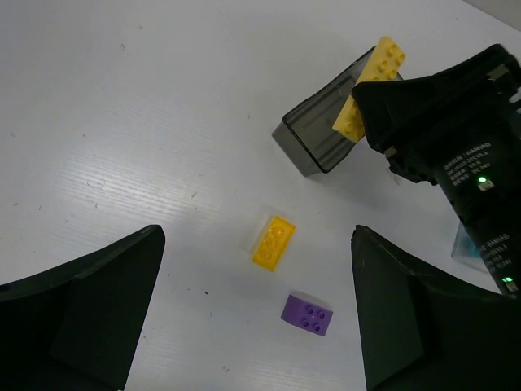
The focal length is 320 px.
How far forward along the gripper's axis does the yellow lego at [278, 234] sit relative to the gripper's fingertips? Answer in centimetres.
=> 12.9 centimetres
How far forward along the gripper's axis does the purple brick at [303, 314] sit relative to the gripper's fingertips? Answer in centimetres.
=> 5.6 centimetres
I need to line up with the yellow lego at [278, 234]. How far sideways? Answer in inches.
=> Right 1.0 inches
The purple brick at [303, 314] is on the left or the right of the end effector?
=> Right
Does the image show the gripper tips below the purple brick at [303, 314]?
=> No
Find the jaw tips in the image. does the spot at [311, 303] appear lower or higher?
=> Lower
